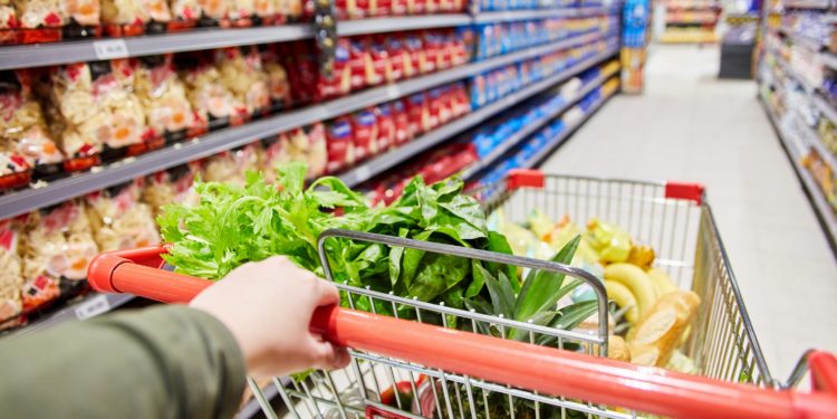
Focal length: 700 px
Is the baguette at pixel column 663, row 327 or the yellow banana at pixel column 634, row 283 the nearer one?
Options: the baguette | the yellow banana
the baguette

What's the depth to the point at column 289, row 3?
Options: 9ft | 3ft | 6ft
6ft

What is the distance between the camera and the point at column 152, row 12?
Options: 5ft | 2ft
5ft

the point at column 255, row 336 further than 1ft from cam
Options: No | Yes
Yes

